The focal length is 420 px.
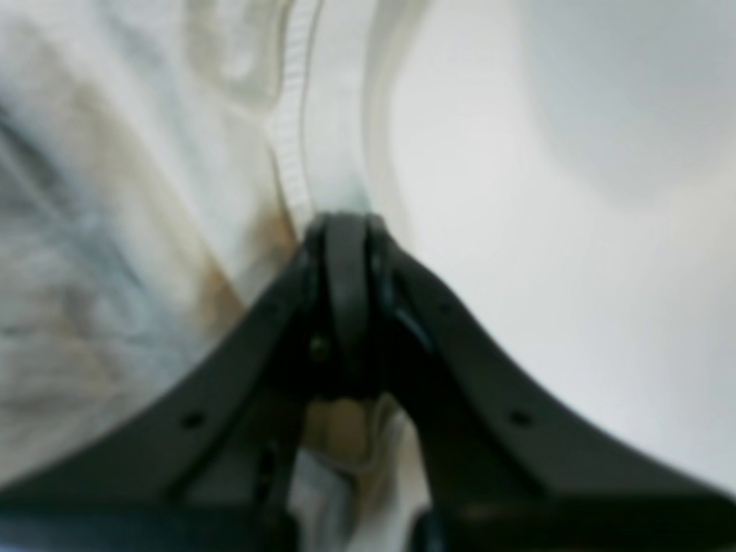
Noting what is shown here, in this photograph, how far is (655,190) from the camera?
146mm

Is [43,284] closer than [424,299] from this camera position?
No

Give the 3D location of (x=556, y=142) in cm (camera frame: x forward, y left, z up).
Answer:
(14.4, -6.4, 4.5)

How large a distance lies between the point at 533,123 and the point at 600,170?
0.028 meters

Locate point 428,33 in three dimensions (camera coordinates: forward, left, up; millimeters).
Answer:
(138, -20, 79)

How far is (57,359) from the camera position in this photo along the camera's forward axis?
11.2cm

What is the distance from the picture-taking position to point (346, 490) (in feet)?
0.348

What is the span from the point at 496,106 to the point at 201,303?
112 mm

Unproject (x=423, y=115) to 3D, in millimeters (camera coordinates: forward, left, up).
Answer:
(136, -18, 52)

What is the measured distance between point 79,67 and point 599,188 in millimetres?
166

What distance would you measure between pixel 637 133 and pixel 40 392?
0.199 meters

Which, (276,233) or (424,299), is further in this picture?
(276,233)

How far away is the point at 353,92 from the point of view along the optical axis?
0.416ft

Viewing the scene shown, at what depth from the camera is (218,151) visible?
0.119 m

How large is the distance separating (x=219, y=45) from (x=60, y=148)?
5.3 centimetres

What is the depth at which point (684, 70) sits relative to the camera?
0.471 ft

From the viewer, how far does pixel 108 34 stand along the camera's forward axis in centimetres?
12.0

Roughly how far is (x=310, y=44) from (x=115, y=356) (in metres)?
0.106

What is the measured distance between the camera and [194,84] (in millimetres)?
121

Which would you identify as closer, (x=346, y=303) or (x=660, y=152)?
(x=346, y=303)

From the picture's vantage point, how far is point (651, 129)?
0.144m
